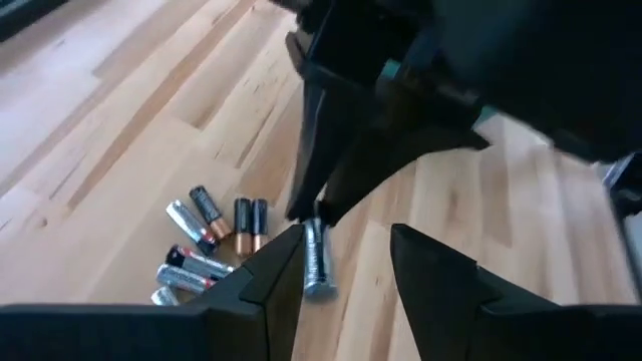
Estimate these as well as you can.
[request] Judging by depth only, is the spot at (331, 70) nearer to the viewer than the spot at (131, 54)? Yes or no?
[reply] Yes
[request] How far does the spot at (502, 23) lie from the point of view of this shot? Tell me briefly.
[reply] About 6 cm.
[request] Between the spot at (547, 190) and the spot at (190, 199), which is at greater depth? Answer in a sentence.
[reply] The spot at (547, 190) is further.
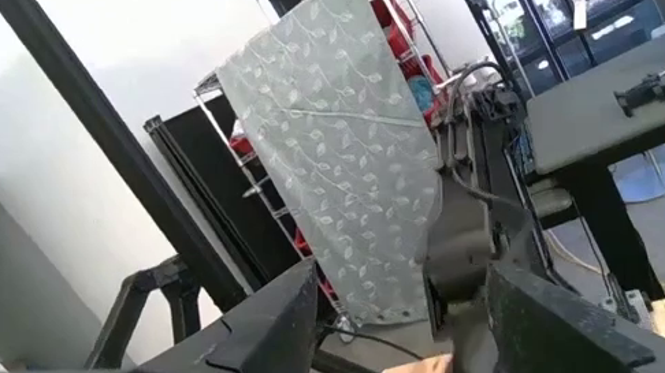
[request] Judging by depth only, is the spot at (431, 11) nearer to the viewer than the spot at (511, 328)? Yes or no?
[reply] No
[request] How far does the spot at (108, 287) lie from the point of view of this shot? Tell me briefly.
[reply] About 340 cm.
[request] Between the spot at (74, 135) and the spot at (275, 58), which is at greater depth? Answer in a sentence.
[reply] The spot at (74, 135) is further.
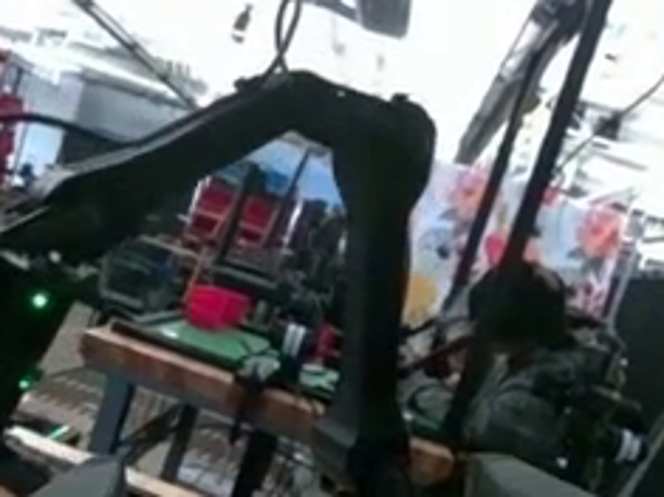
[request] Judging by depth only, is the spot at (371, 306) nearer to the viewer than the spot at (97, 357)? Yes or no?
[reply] Yes
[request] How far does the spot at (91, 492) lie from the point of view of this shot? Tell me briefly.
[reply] About 9 cm.
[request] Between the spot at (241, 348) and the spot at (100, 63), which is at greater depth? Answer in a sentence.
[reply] The spot at (100, 63) is further.
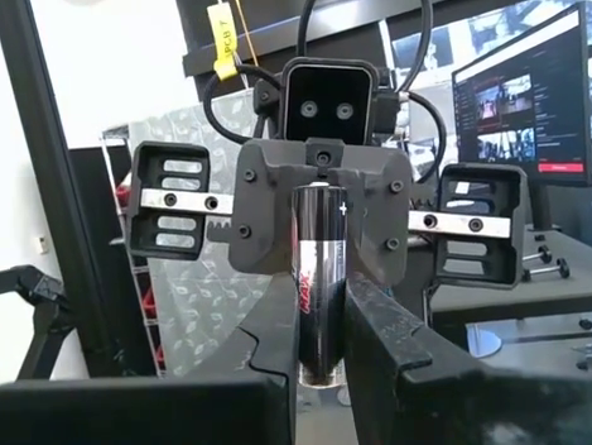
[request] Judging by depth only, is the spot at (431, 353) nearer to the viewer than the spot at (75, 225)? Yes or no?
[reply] Yes
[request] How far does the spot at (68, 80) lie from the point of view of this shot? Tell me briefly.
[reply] About 292 cm.
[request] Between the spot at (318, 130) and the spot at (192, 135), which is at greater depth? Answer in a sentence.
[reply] The spot at (192, 135) is further.
